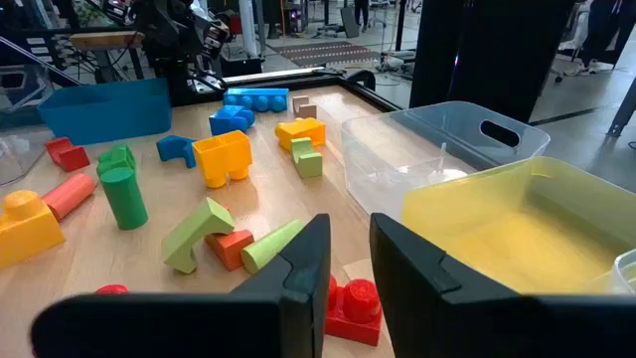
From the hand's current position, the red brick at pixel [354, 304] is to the right.
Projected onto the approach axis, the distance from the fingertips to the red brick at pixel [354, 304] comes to 8cm.
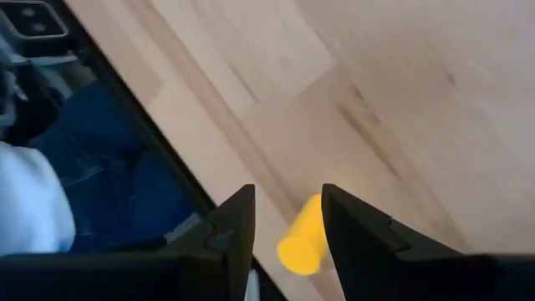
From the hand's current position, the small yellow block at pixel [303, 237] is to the right.
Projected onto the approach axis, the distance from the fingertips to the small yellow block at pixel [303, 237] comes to 5cm.
